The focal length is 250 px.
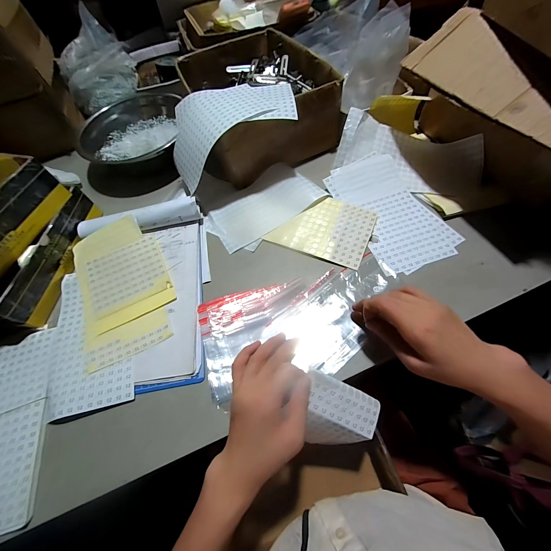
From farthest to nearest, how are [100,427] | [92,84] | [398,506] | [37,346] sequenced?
[92,84], [37,346], [100,427], [398,506]

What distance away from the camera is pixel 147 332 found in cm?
37.2

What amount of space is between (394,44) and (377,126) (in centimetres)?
12.3

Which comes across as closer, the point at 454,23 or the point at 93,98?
the point at 454,23

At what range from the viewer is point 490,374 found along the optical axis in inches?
9.42

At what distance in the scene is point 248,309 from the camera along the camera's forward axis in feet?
1.192

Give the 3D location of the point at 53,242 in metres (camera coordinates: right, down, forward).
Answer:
(-0.363, -0.054, 0.407)

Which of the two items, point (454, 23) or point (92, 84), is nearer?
point (454, 23)

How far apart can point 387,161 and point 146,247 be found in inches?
18.61

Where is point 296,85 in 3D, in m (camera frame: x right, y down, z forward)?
(0.043, -0.396, 0.516)

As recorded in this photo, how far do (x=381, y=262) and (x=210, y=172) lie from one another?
1.269 feet

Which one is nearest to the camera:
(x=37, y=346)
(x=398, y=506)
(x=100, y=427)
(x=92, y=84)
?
(x=398, y=506)

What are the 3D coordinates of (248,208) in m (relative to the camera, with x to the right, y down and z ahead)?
(-0.052, -0.129, 0.480)

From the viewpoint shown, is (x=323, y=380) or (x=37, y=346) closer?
(x=323, y=380)

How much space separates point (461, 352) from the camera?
0.796ft

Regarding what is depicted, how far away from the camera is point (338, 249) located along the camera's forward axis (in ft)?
1.359

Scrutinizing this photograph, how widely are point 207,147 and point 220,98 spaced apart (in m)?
0.107

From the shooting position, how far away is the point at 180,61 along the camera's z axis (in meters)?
0.535

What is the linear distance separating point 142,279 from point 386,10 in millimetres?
611

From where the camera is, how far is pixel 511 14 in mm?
314

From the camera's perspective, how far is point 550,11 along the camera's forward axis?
0.275 meters

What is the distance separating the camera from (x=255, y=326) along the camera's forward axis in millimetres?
357

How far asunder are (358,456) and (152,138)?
710mm
